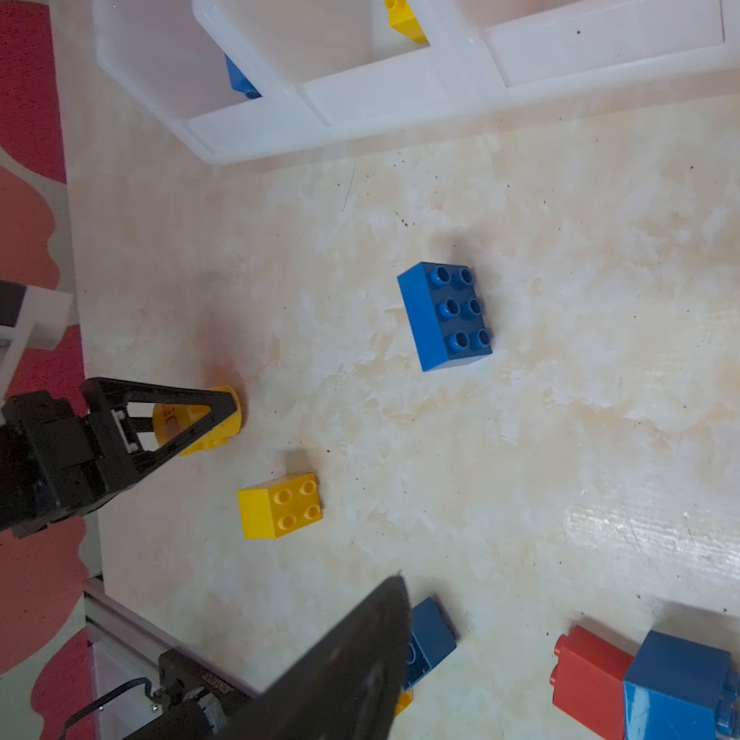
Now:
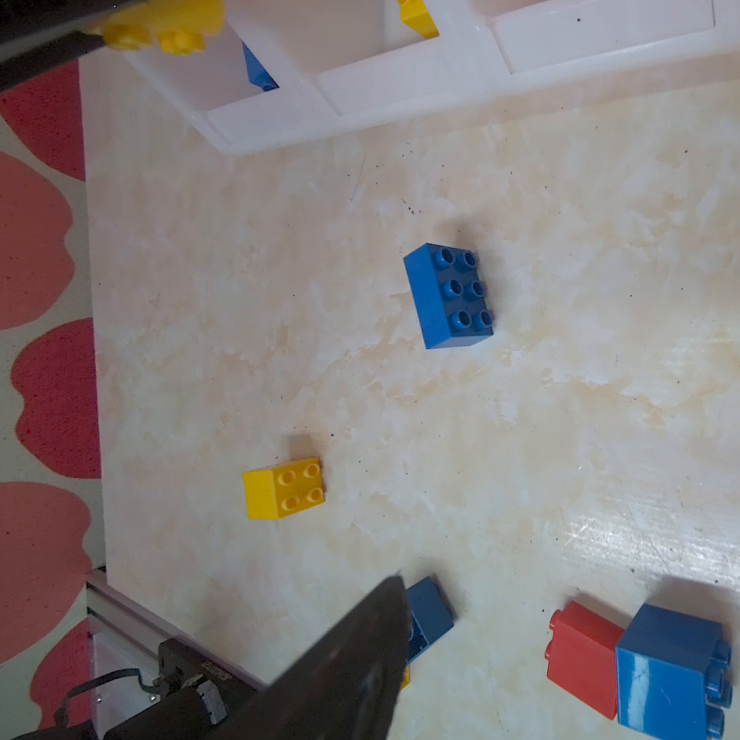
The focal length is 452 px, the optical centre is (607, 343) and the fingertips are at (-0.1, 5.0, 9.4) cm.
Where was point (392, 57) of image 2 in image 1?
[381, 66]
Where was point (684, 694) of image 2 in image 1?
[691, 727]
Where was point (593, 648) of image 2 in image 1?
[599, 675]
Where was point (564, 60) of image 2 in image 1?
[563, 74]
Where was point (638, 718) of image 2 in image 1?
out of view
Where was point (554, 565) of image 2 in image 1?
[558, 589]
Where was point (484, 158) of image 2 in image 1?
[480, 171]
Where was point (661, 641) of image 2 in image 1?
[668, 669]
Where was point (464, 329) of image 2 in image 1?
[462, 351]
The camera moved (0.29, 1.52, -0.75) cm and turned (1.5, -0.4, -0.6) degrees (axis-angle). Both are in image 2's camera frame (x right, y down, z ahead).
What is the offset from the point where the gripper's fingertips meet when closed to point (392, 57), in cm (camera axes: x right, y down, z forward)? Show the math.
Match in image 1: (381, 66)
Lens distortion: small, but non-square pixels can throw off triangulation
Depth ≈ 21.4 cm
Right of the camera ≈ -10.2 cm
Down from the camera ≈ -12.7 cm
Offset = (right, down, depth) - fingertips = (-10.2, -12.7, 21.4) - (-0.1, 5.0, 9.4) = (-10.1, -17.7, 12.0) cm
Is that point where the fingertips would close? no
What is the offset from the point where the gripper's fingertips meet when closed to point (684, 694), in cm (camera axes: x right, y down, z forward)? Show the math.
Match in image 1: (691, 727)
Lens distortion: small
Without the rotation = (691, 727) rotated by (-1.5, 0.4, 0.6) degrees = (692, 749)
Shift in y = 749 - 694 = 55 px
Pixels from centre = 749 - 343 = 406 px
Depth = (focal length × move down - pixels from centre × move ahead) / shift = (452 × 1.52 - 406 × (-0.75)) / 55 = (687.04 - (-304.5)) / 55 = 991.54 / 55 = 18.0 cm
Right of the camera ≈ 3.0 cm
Down from the camera ≈ 13.1 cm
Offset = (right, down, depth) - fingertips = (3.0, 13.1, 18.0) - (-0.1, 5.0, 9.4) = (3.1, 8.1, 8.6) cm
Is that point where the fingertips would close? no
